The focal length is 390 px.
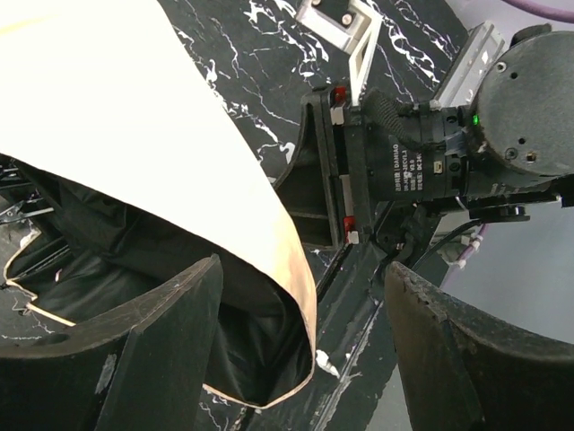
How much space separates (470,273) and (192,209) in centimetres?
41.3

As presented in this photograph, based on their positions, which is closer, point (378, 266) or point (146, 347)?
point (146, 347)

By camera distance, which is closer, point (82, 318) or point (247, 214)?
point (247, 214)

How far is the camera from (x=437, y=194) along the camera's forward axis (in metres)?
0.235

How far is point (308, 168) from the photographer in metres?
0.248

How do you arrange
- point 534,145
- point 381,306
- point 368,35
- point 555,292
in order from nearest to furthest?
point 534,145 → point 368,35 → point 381,306 → point 555,292

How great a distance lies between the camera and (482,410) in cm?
6.4

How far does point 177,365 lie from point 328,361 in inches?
11.77

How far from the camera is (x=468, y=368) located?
0.070m

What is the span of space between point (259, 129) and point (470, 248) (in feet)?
1.010

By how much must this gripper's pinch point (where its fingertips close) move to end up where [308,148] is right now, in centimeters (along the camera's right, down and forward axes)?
(0.8, -6.0, 9.0)

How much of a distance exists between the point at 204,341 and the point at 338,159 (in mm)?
144

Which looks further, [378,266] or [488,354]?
[378,266]

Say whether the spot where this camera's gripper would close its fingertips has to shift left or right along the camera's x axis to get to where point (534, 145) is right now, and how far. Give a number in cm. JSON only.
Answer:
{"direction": "right", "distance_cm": 9.3}

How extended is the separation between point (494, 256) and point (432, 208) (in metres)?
0.147

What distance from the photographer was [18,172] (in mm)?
264

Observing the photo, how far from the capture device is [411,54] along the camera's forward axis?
1.539 ft

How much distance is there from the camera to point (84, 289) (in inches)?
10.90

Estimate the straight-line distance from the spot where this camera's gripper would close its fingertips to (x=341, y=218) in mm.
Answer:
108

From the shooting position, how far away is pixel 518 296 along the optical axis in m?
0.520

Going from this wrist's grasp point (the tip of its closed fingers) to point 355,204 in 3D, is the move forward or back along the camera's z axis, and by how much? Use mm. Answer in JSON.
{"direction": "forward", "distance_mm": 86}

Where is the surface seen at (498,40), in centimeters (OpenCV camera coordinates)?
(31.2, -25.7, 55.3)

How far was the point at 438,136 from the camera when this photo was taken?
219 millimetres

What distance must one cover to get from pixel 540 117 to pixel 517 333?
108 millimetres

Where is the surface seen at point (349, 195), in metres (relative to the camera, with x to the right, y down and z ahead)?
(0.040, -0.013, 0.244)

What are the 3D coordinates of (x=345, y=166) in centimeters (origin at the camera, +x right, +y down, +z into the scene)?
(3.6, -3.0, 23.7)

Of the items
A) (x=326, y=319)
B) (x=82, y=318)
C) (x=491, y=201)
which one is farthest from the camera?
(x=326, y=319)
